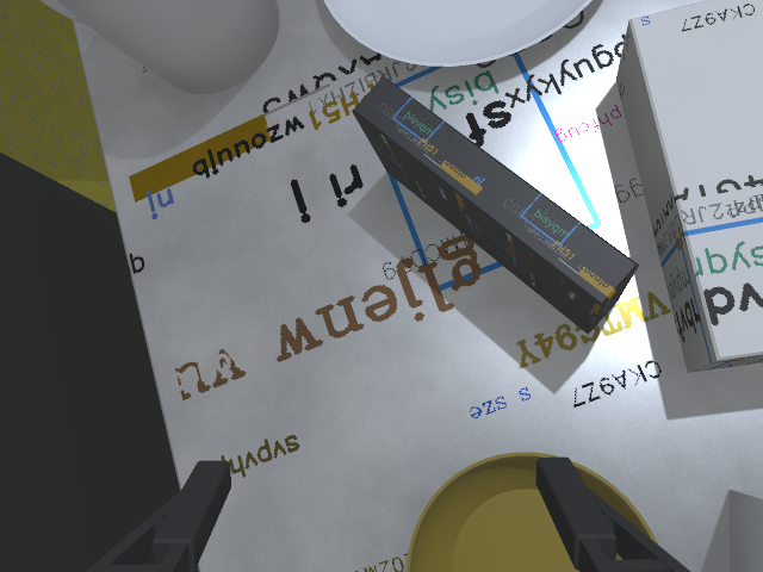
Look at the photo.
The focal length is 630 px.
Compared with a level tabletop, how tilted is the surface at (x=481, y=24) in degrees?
0
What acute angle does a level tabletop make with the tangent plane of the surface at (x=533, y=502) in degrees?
0
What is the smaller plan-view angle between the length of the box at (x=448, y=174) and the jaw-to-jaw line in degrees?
44
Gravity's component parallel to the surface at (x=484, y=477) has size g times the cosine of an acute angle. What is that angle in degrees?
35
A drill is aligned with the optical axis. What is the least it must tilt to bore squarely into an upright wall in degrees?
71
